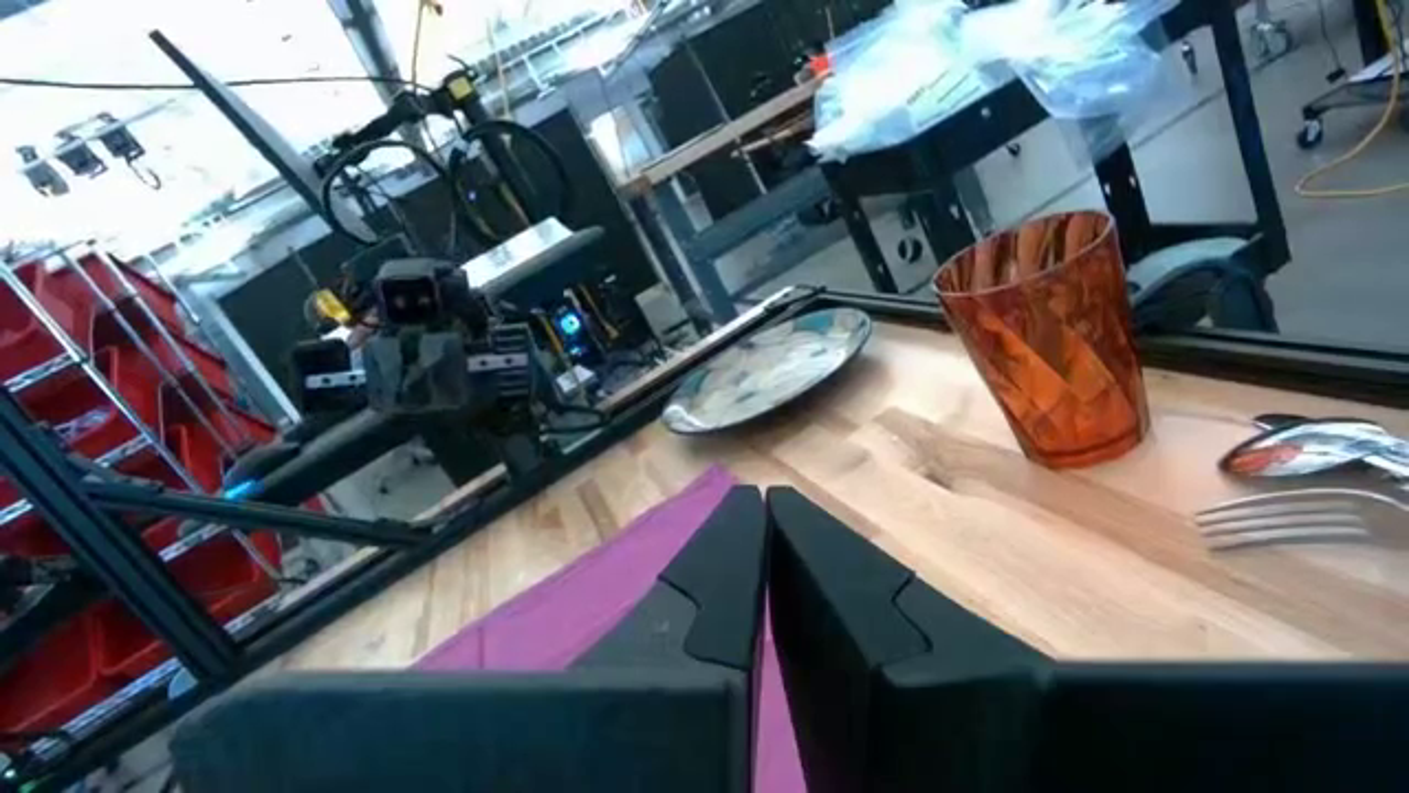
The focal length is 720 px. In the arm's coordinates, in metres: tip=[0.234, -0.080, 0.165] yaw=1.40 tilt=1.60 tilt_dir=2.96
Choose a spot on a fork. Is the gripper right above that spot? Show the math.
Fork: at (1317, 514)
Where the gripper would land: below the picture
Gap right in the picture ~ 0.178 m
Gap up in the picture ~ 0.161 m
Picture right, in the arm's axes = (cos(yaw), sin(yaw)) = (cos(1.40), sin(1.40)) = (0.170, 0.985)
Picture up, in the arm's axes = (-sin(yaw), cos(yaw)) = (-0.985, 0.170)
Move = gap right * picture right + gap up * picture up = 0.178 * (0.170, 0.985) + 0.161 * (-0.985, 0.170) = (-0.128, 0.203) m
Target = tip + move = (0.234, -0.080) + (-0.128, 0.203) = (0.106, 0.123) m
Distance to move = sqrt((-0.128)**2 + 0.203**2) = 0.240 m
Lined up (within 0.02 m)? 0.240 >= 0.02, so no
